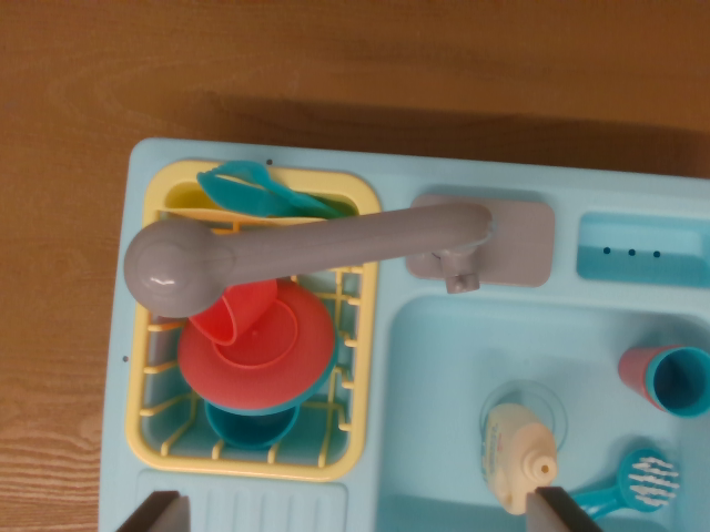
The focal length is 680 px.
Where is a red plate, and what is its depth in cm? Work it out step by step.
Location: (262, 374)
Edge pixels: (190, 386), (331, 323)
Apparent size = sqrt((331 - 190)**2 + (386 - 323)**2) = 154 px
Physical size ~ 9.4 cm
Distance from the camera = focal length * physical size / apparent size = 680 * 9.4 / 154 = 41.5 cm
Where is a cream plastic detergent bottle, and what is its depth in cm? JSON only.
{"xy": [518, 443], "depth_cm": 39.1}
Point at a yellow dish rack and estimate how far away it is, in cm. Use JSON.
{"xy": [169, 432], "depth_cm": 42.5}
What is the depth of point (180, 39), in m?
0.523
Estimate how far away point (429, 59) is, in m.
0.513
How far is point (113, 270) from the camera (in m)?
0.520
